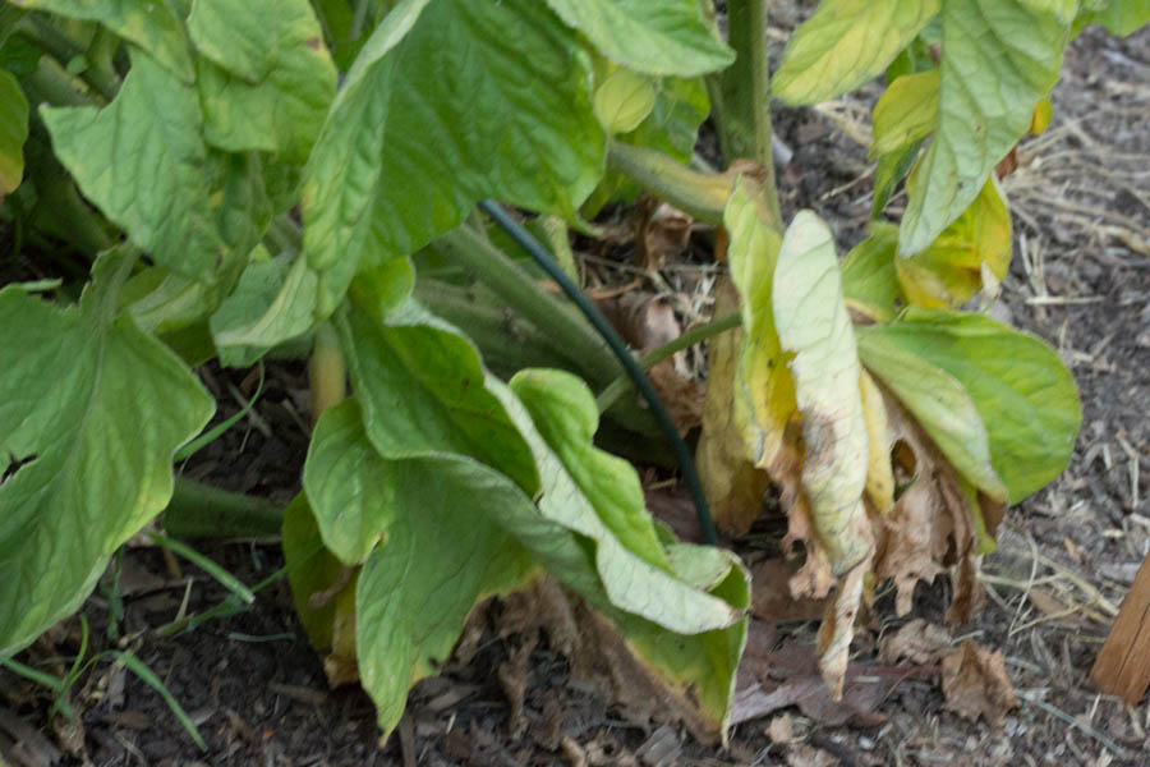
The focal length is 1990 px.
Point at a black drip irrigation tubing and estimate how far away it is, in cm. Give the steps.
Position in the image: (617, 350)
Opposite edges: (492, 200), (717, 542)
Apparent size = √((717 - 492)² + (542 - 200)²) = 409 px
Physical size ≈ 14.4 cm
Distance from the camera = focal length · physical size / apparent size = 1990 · 14.4 / 409 = 70.1 cm
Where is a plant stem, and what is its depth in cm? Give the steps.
Position in the image: (533, 303)
Opposite edges: (449, 232), (617, 375)
Apparent size = √((617 - 449)² + (375 - 232)²) = 221 px
Physical size ≈ 7.9 cm
Distance from the camera = focal length · physical size / apparent size = 1990 · 7.9 / 221 = 71.1 cm
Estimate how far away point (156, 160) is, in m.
0.536
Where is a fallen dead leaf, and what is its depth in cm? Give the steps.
Position in the image: (978, 684)
Opposite edges: (956, 650), (1002, 722)
Apparent size = √((1002 - 956)² + (722 - 650)²) = 85 px
Physical size ≈ 3.1 cm
Distance from the camera = focal length · physical size / apparent size = 1990 · 3.1 / 85 = 72.6 cm
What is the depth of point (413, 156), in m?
0.577
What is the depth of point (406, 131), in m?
0.575
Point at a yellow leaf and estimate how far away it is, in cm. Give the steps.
Position in the image: (824, 387)
Opposite edges: (801, 211), (847, 569)
Apparent size = √((847 - 801)² + (569 - 211)²) = 361 px
Physical size ≈ 11.1 cm
Distance from the camera = focal length · physical size / apparent size = 1990 · 11.1 / 361 = 61.2 cm
